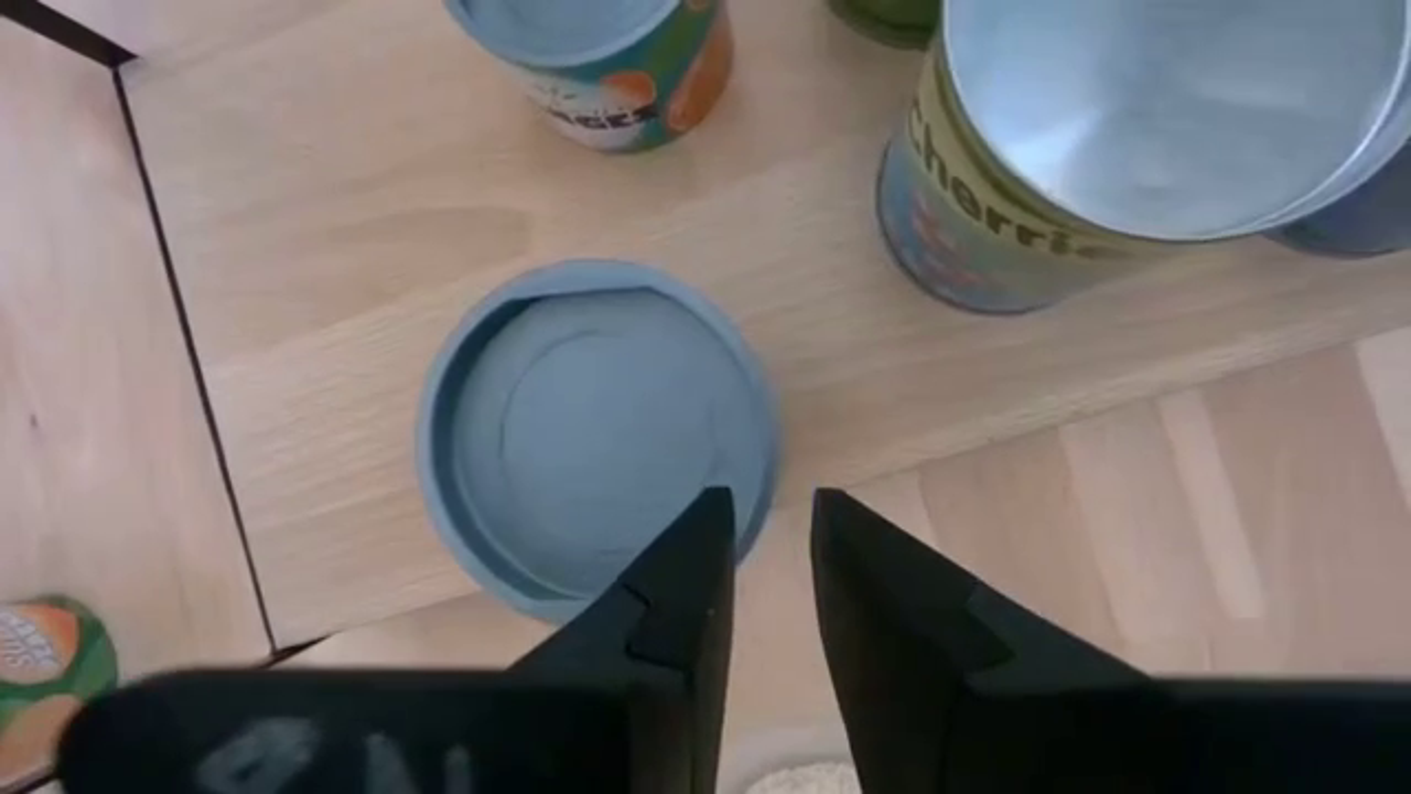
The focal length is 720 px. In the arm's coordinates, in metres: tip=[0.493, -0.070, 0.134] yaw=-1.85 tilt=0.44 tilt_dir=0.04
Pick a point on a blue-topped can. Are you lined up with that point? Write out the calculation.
Blue-topped can: at (620, 62)
Where the gripper would land: (790, 480)
Gap right in the picture ≈ -0.036 m
Gap up in the picture ≈ 0.095 m
Picture right, in the arm's axes = (cos(yaw), sin(yaw)) = (cos(-1.85), sin(-1.85)) = (-0.276, -0.961)
Picture up, in the arm's axes = (-sin(yaw), cos(yaw)) = (0.961, -0.276)
Move = gap right × picture right + gap up × picture up = -0.036 × (-0.276, -0.961) + 0.095 × (0.961, -0.276) = (0.101, 0.008) m
Target = tip + move = (0.493, -0.070) + (0.101, 0.008) = (0.594, -0.062) m
Length of the move = √(0.101² + 0.008²) = 0.101 m
Lined up (within 0.02 m)? 0.101 ≥ 0.02, so no
